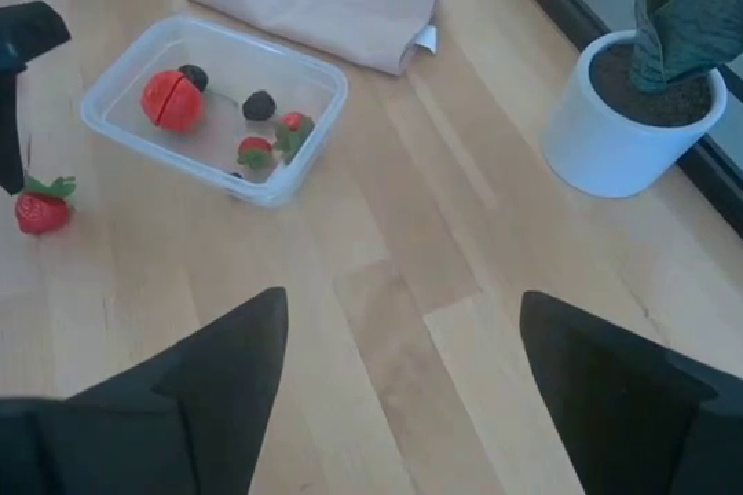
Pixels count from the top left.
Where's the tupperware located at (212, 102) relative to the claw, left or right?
Going by the photo, left.
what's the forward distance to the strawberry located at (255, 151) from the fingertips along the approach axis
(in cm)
24.9 centimeters or so.
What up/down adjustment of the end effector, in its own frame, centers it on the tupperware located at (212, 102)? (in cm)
Move the gripper 3.8 centimeters up.
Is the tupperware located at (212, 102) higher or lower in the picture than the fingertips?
The tupperware located at (212, 102) is higher in the picture.
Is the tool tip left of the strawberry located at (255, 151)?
No
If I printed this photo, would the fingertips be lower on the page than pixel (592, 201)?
Yes.
